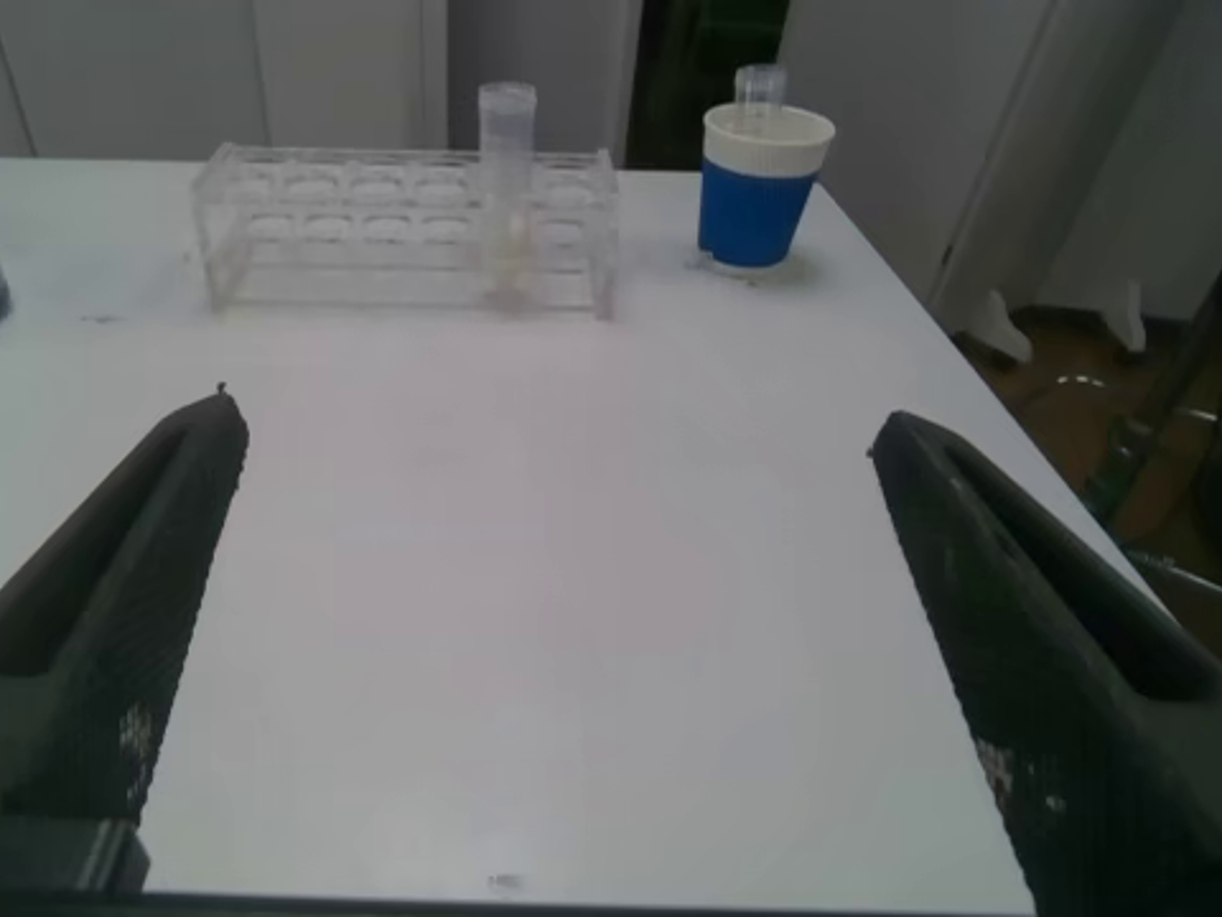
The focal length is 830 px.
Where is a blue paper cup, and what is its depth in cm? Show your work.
Location: (759, 169)
Endpoints: (760, 269), (770, 114)
Size in pixels = sqrt((770 - 760)**2 + (269 - 114)**2) = 155 px
Real size ~ 9.5 cm
Distance = focal length * real size / size in pixels = 830 * 9.5 / 155 = 50.9 cm
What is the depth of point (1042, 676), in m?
0.08
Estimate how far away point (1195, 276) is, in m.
1.76
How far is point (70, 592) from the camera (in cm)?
8.4
